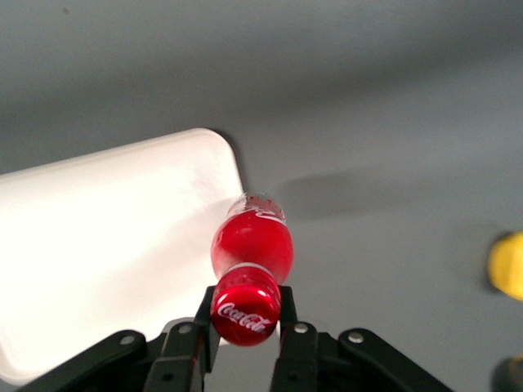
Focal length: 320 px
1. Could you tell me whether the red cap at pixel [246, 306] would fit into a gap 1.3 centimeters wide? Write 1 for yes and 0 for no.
0
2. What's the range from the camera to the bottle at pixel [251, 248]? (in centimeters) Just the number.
17.0
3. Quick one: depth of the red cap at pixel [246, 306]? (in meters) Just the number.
0.119
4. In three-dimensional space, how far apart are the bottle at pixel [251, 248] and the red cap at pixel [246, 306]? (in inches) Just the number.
2.1
